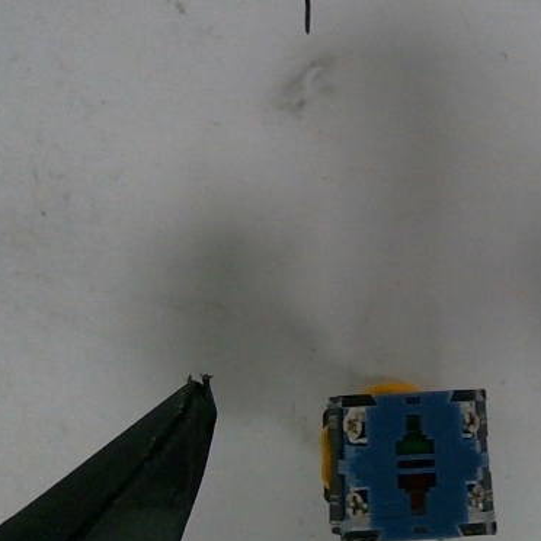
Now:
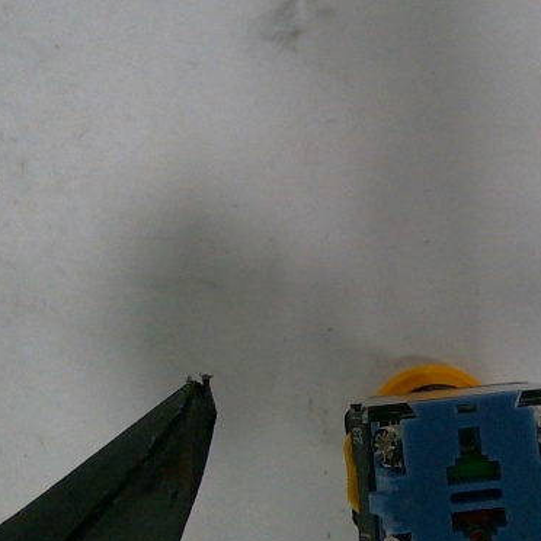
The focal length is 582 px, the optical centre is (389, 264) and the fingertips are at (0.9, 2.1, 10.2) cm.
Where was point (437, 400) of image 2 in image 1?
[393, 396]
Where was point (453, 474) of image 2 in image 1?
[400, 448]
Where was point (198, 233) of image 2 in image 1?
[209, 263]
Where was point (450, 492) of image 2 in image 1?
[397, 460]
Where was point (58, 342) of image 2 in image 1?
[85, 347]
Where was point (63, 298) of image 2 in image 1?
[92, 311]
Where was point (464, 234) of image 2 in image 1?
[431, 277]
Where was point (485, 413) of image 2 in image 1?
[425, 405]
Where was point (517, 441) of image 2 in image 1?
[447, 426]
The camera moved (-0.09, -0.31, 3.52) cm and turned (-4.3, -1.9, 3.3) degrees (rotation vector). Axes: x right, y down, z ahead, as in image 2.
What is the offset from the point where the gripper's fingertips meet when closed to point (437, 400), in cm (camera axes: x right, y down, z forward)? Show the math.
Same point in image 1: (393, 396)
Lens distortion: small
With the camera's turn undone = (393, 396) rotated by (4.3, 1.9, -3.3) degrees = (418, 350)
Disparity in y = 350 − 400 = -50 px
Pixels from centre = 350 − 264 = 86 px
Depth = (focal length × move down − pixels from centre × move ahead) ÷ disparity = (582 × (-0.31) − 86 × 3.52) ÷ (-50) = (-180.42 − 302.72) ÷ (-50) = -483.14 ÷ (-50) = 9.7 cm
Right of the camera = (x − centre x) × depth ÷ focal length = (437 − 389) × 9.7 ÷ 582 = 0.8 cm
Down from the camera = (y − centre y) × depth ÷ focal length = (400 − 264) × 9.7 ÷ 582 = 2.3 cm
Offset = (right, down, depth) − fingertips = (0.8, 2.3, 9.7) − (0.9, 2.1, 10.2) = (-0.1, 0.2, -0.5) cm
Between the fingers? yes
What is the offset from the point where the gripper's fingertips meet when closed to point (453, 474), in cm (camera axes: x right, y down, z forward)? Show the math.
Same point in image 1: (400, 448)
Lens distortion: small
With the camera's turn undone = (400, 448) rotated by (4.3, 1.9, -3.3) degrees = (428, 400)
Disparity in y = 400 − 474 = -74 px
Pixels from centre = 400 − 264 = 136 px
Depth = (focal length × move down − pixels from centre × move ahead) ÷ disparity = (582 × (-0.31) − 136 × 3.52) ÷ (-74) = (-180.42 − 478.72) ÷ (-74) = -659.14 ÷ (-74) = 8.9 cm
Right of the camera = (x − centre x) × depth ÷ focal length = (453 − 389) × 8.9 ÷ 582 = 1.0 cm
Down from the camera = (y − centre y) × depth ÷ focal length = (474 − 264) × 8.9 ÷ 582 = 3.2 cm
Offset = (right, down, depth) − fingertips = (1.0, 3.2, 8.9) − (0.9, 2.1, 10.2) = (0.1, 1.1, -1.3) cm
Between the fingers? yes
